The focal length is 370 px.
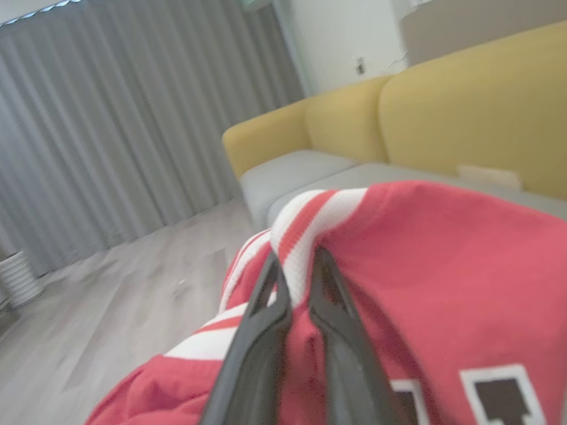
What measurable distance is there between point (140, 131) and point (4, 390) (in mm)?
2462

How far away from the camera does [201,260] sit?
234.7 centimetres

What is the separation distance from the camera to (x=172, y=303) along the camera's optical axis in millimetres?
1866

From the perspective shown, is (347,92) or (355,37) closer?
(347,92)

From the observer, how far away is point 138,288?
7.486 feet

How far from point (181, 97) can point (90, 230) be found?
1566 millimetres

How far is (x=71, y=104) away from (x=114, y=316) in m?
2.292

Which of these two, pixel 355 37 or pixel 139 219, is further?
pixel 139 219

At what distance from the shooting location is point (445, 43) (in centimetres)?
146.9

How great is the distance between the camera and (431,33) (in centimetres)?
154.1

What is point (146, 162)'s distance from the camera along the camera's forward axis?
3.581 metres

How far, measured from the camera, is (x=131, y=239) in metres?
3.686

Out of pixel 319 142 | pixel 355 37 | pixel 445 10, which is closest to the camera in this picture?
pixel 445 10

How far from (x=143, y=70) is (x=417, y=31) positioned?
8.629ft

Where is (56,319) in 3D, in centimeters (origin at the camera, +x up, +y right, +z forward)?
(-66.0, -139.2, 224.3)

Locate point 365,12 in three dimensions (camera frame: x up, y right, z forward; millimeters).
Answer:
(1085, 445, 1985)

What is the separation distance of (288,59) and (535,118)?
10.384 ft

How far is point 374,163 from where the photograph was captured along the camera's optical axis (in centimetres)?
158.1

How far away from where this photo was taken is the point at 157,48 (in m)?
3.394

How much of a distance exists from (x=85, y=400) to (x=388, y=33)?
2.098 m

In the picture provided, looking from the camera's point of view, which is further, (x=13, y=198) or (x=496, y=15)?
(x=13, y=198)

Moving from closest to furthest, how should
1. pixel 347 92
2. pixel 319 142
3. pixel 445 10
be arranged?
pixel 445 10
pixel 347 92
pixel 319 142

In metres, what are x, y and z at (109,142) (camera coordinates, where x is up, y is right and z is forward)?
(0.657, -1.622, 3.479)
